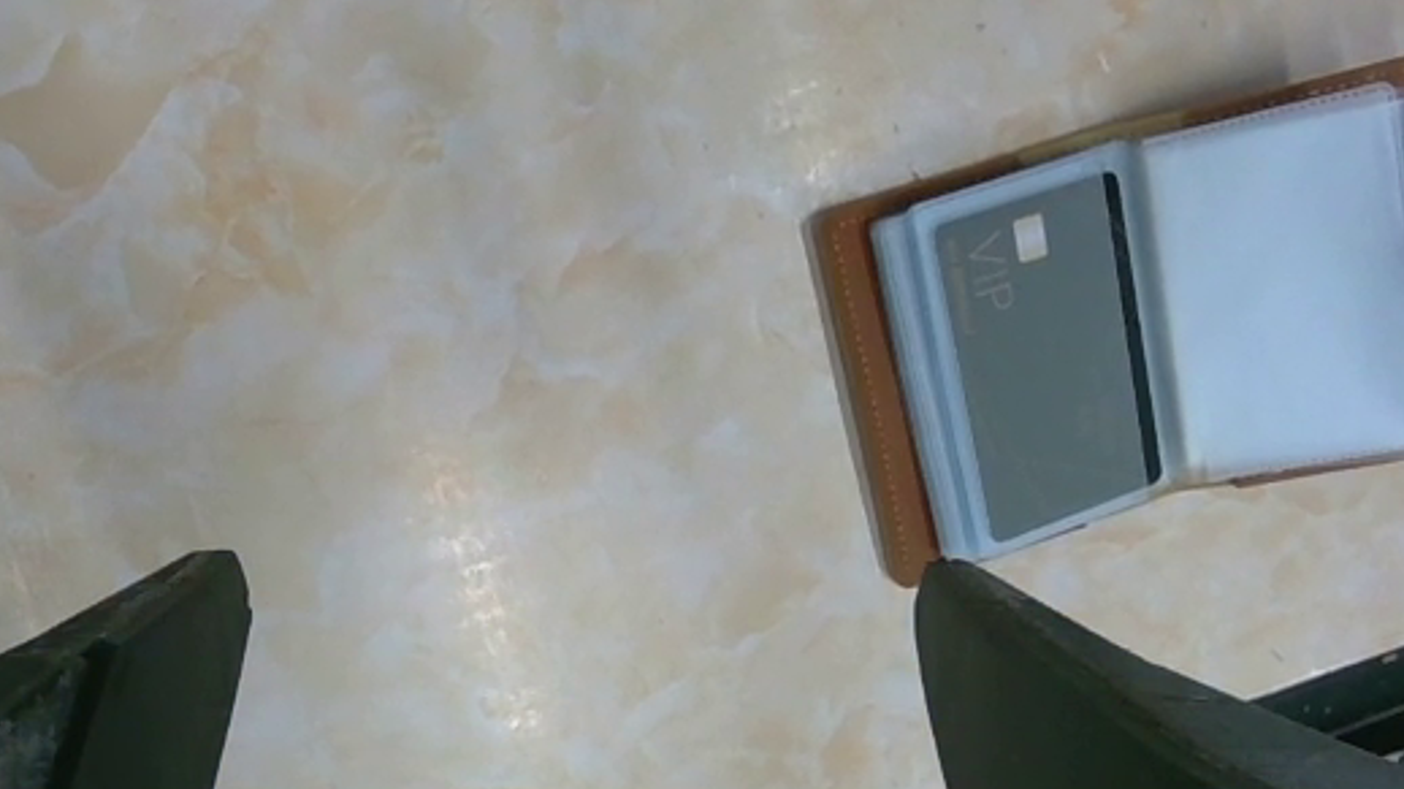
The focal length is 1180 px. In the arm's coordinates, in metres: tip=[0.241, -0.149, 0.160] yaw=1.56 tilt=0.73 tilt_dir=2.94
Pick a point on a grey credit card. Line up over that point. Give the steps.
Grey credit card: at (1036, 250)
Going straight down, the gripper lands at: (471, 425)
Offset right in the picture: about 0.141 m
Offset up in the picture: about 0.044 m
Picture right, in the arm's axes = (cos(yaw), sin(yaw)) = (cos(1.56), sin(1.56)) = (0.011, 1.000)
Picture up, in the arm's axes = (-sin(yaw), cos(yaw)) = (-1.000, 0.011)
Move = offset right * picture right + offset up * picture up = 0.141 * (0.011, 1.000) + 0.044 * (-1.000, 0.011) = (-0.042, 0.141) m
New position = tip + move = (0.241, -0.149) + (-0.042, 0.141) = (0.199, -0.008) m
Length of the move = sqrt((-0.042)^2 + 0.141^2) = 0.147 m
Lined up to begin with (within 0.02 m)? 0.147 >= 0.02, so no
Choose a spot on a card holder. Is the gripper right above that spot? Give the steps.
Card holder: at (1340, 283)
Going straight down, the gripper lands at: (471, 425)
Offset right in the picture: about 0.211 m
Offset up in the picture: about 0.036 m
Picture right, in the arm's axes = (cos(yaw), sin(yaw)) = (cos(1.56), sin(1.56)) = (0.011, 1.000)
Picture up, in the arm's axes = (-sin(yaw), cos(yaw)) = (-1.000, 0.011)
Move = offset right * picture right + offset up * picture up = 0.211 * (0.011, 1.000) + 0.036 * (-1.000, 0.011) = (-0.034, 0.211) m
New position = tip + move = (0.241, -0.149) + (-0.034, 0.211) = (0.207, 0.062) m
Length of the move = sqrt((-0.034)^2 + 0.211^2) = 0.214 m
Lined up (within 0.02 m)? 0.214 >= 0.02, so no
